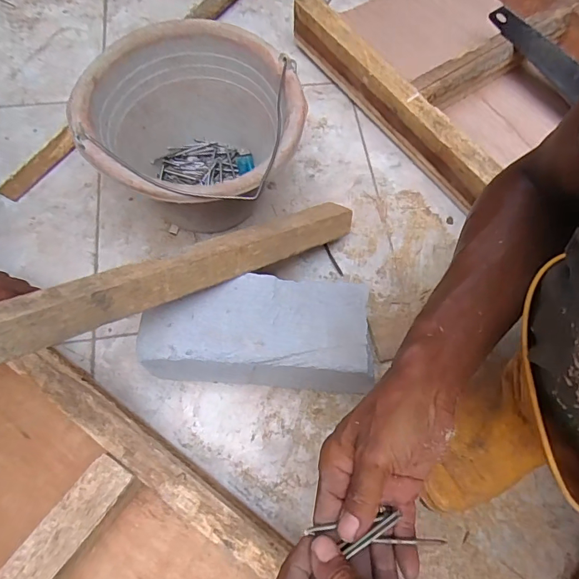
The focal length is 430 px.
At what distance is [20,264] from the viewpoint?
1.866 ft

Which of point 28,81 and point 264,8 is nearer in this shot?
point 28,81

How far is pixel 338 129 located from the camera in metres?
0.69

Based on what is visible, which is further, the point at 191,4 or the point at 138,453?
the point at 191,4

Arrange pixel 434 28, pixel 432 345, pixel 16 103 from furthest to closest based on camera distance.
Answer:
pixel 434 28
pixel 16 103
pixel 432 345

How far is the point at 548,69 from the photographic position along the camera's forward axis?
660 mm

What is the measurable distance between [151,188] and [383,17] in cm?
59.4

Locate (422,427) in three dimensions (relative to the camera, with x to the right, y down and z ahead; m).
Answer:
(0.086, 0.090, 0.279)

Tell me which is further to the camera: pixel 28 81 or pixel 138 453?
pixel 28 81

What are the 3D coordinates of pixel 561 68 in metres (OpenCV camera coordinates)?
(0.418, -0.340, 0.660)

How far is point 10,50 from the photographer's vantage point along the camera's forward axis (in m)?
0.73

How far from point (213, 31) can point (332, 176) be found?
0.808ft

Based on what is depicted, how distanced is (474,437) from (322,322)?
206 millimetres

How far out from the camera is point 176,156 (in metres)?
0.63

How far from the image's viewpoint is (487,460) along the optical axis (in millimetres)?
446

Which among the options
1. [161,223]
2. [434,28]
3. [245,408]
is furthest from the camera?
[434,28]

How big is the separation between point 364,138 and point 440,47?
242mm

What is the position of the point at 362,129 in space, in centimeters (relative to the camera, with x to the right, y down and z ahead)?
(11.7, -25.9, 69.4)

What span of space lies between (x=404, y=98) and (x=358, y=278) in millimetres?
265

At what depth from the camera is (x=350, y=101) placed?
0.70 meters

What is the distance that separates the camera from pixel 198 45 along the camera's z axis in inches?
21.55

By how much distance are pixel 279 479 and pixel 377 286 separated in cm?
27.0

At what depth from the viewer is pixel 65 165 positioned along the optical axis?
62.7 centimetres
